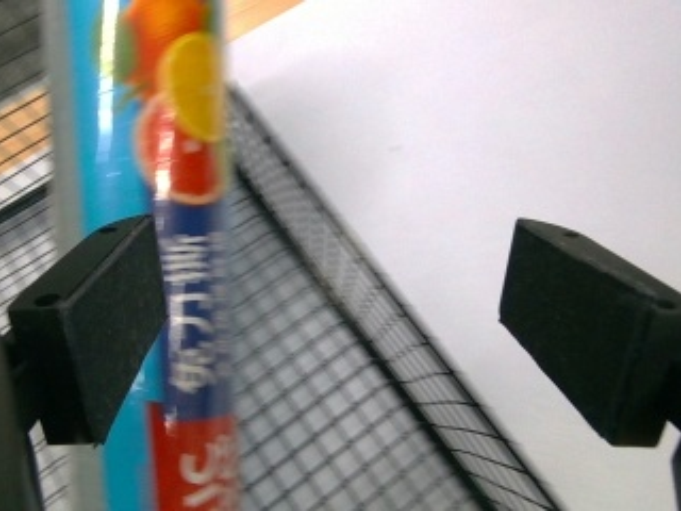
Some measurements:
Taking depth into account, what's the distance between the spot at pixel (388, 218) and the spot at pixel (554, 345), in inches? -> Around 7.3 in
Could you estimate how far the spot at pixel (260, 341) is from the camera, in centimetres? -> Around 24.9 cm
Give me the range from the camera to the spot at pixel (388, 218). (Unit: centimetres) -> Around 27.3 cm
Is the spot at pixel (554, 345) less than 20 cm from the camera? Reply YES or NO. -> YES
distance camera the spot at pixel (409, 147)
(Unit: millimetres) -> Around 289 mm
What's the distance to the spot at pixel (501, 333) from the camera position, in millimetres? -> Around 257 mm
